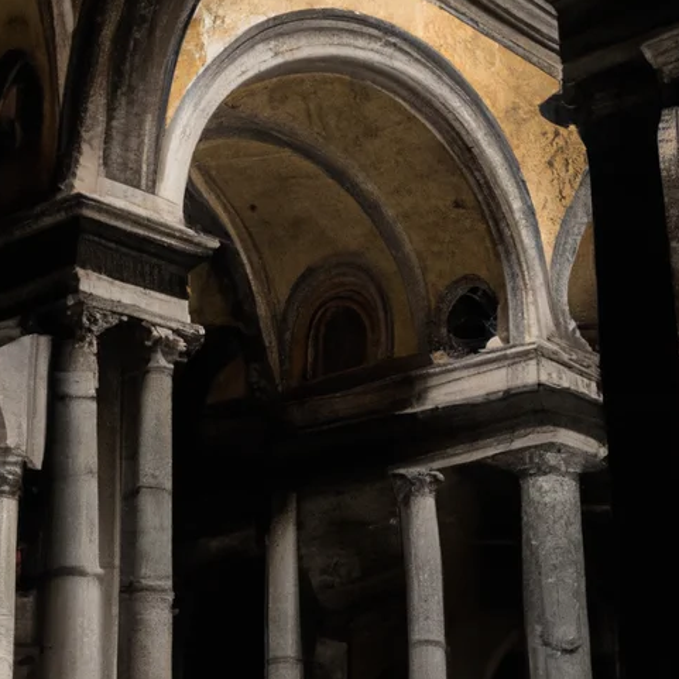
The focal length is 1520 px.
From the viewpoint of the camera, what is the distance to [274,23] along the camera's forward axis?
10926 millimetres

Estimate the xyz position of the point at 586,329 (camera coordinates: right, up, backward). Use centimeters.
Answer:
(245, 10, -1513)

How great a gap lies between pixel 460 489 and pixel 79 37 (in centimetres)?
754

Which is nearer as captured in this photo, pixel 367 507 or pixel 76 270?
pixel 76 270

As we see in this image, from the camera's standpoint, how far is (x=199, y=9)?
1022 centimetres

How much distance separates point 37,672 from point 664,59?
17.2 feet

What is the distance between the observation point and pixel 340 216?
13982 millimetres

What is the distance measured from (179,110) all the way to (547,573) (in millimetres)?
4975

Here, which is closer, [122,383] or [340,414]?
[122,383]

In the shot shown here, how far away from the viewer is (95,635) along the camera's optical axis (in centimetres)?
847

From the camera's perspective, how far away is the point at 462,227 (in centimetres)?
1330

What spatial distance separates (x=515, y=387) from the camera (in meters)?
12.6

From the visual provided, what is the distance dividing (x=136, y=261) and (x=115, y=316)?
40 cm

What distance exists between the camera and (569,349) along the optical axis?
12.9 meters

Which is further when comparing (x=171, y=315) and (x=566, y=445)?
(x=566, y=445)

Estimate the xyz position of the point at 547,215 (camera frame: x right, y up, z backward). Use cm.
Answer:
(178, 107, -1309)

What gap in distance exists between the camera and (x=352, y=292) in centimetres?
1421

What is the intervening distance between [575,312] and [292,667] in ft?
14.7

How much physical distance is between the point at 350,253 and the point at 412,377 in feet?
4.67

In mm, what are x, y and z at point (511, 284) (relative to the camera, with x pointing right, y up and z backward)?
(1456, 466, -12878)

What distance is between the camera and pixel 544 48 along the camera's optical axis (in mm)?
13312
